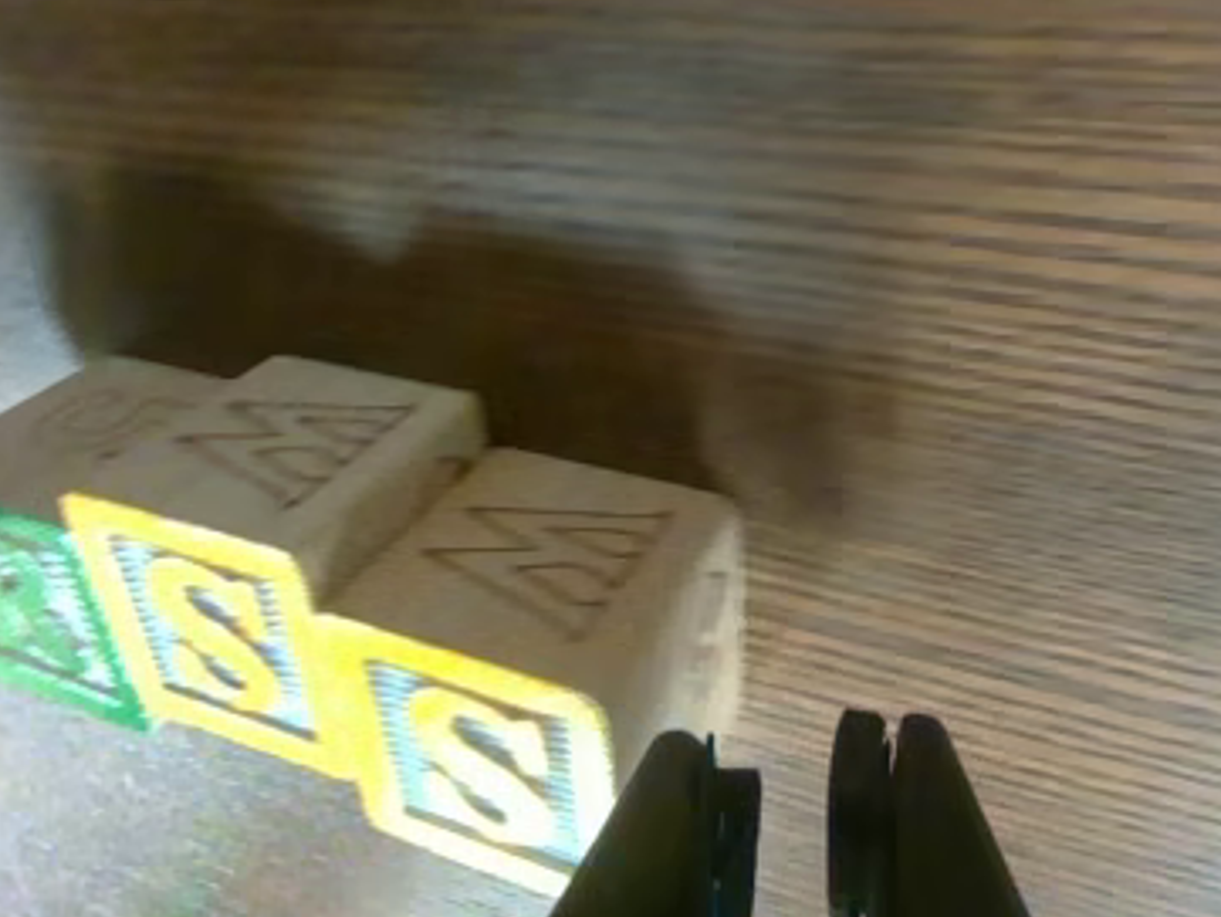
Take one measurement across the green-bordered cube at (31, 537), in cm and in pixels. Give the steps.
Real size ≈ 3.6 cm
Opposite edges: (3, 680), (62, 384)
Size in pixels = √((62 - 3)² + (680 - 384)²) = 302 px
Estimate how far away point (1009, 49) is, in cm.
8.4
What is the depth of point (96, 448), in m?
0.125
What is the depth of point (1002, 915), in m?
0.061
